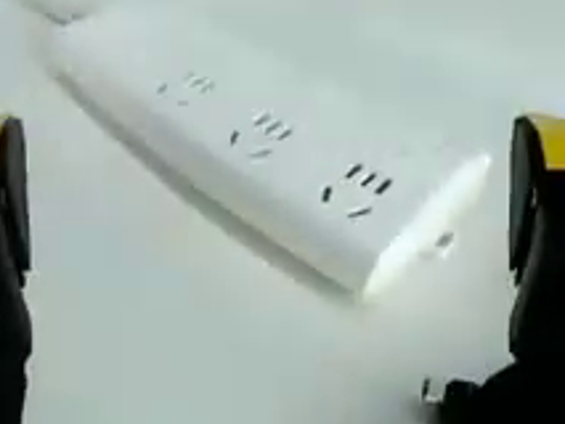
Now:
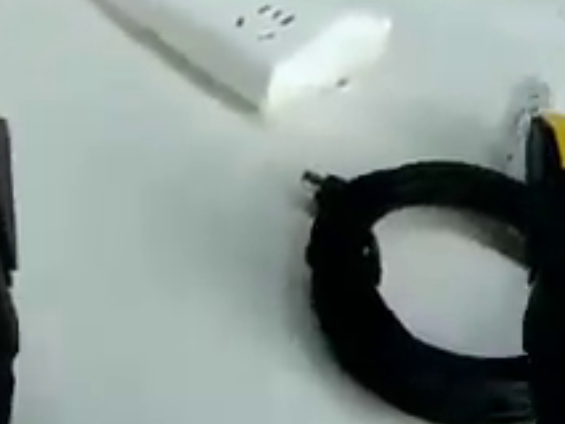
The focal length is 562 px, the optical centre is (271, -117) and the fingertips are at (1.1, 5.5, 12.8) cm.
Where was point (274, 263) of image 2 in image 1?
out of view
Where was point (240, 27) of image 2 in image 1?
[327, 201]
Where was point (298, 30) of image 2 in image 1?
[398, 200]
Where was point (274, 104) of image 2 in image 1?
[373, 291]
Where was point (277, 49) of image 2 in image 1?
[376, 228]
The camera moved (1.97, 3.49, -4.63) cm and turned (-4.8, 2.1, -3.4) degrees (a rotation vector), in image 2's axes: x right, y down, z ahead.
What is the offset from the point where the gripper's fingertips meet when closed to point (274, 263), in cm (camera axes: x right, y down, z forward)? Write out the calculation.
Match in image 1: out of view, so can't triangulate
Depth by eye ≈ 13.4 cm
Right of the camera ≈ 0.1 cm
Down from the camera ≈ 10.9 cm
From the fingertips = (right, down, depth) − fingertips = (0.1, 10.9, 13.4) − (1.1, 5.5, 12.8) = (-1.0, 5.4, 0.6) cm
Is that point where the fingertips would close? no
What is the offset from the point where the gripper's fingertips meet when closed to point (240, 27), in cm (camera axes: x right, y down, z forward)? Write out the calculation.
Match in image 1: (327, 201)
Lens distortion: too large to triangulate
Depth by eye ≈ 22.4 cm
Right of the camera ≈ -1.3 cm
Down from the camera ≈ 5.9 cm
From the fingertips = (right, down, depth) − fingertips = (-1.3, 5.9, 22.4) − (1.1, 5.5, 12.8) = (-2.4, 0.4, 9.6) cm
Is that point where the fingertips would close? no
